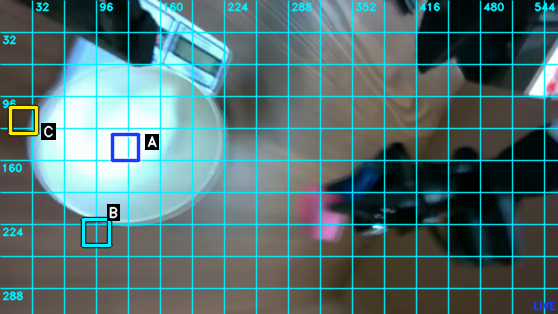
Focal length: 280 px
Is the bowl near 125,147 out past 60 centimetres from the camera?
No
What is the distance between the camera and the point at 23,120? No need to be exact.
The point at 23,120 sits about 29 centimetres away.
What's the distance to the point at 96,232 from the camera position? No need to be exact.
It's roughly 38 centimetres from the lens.
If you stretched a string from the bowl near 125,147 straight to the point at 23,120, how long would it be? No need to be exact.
Roughly 10 centimetres in a straight line.
